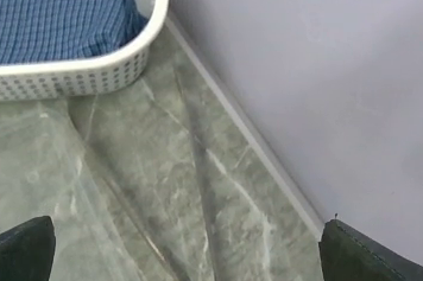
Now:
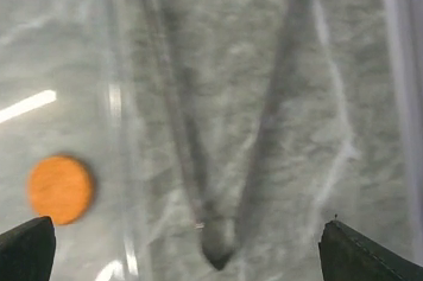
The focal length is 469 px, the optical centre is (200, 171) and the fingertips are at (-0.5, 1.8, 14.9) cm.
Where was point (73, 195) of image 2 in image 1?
out of view
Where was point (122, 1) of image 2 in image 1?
[97, 193]
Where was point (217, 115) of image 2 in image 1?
[179, 237]
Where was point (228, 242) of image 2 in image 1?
out of view
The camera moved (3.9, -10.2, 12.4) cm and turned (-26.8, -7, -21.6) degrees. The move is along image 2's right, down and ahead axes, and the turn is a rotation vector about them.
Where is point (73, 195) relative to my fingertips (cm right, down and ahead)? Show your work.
In image 1: out of view, so can't triangulate
Estimated depth ≈ 28.7 cm
Right of the camera = (x - centre x) · depth / focal length = (73 - 200) · 28.7 / 469 = -7.8 cm
Down from the camera = (y - centre y) · depth / focal length = (195 - 171) · 28.7 / 469 = 1.5 cm
Offset = (right, down, depth) - fingertips = (-7.8, 1.5, 28.7) - (-0.5, 1.8, 14.9) = (-7.3, -0.3, 13.8) cm
Between the fingers? no
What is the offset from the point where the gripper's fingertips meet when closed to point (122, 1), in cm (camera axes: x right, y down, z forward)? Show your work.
In image 1: (97, 193)
Lens distortion: small
Corrected for the turn = (97, 193) rotated by (26.8, 7, 21.6) degrees = (191, -66)
Disparity in x = 191 - 122 = 69 px
Pixels from centre = 191 - 200 = -9 px
Depth = (focal length · move right - pixels from centre · move ahead) / disparity = (469 · 3.9 - (-9) · 12.4) / 69 = (1829.1 - (-111.6)) / 69 = 1940.7 / 69 = 28.1 cm
Right of the camera = (x - centre x) · depth / focal length = (122 - 200) · 28.1 / 469 = -4.7 cm
Down from the camera = (y - centre y) · depth / focal length = (1 - 171) · 28.1 / 469 = -10.2 cm
Offset = (right, down, depth) - fingertips = (-4.7, -10.2, 28.1) - (-0.5, 1.8, 14.9) = (-4.2, -12.0, 13.2) cm
Between the fingers? no
